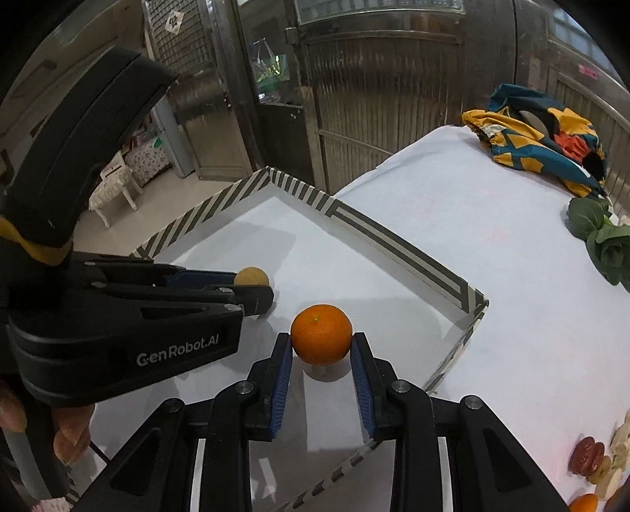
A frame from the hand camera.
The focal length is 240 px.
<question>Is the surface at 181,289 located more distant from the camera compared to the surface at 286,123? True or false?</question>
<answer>false</answer>
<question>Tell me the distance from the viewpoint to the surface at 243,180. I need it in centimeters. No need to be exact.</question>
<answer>21</answer>
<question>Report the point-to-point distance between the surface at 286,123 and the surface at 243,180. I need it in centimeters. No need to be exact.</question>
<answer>135</answer>
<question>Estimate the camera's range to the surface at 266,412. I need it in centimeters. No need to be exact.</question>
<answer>7</answer>
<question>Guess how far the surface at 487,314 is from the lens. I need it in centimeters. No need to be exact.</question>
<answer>14</answer>
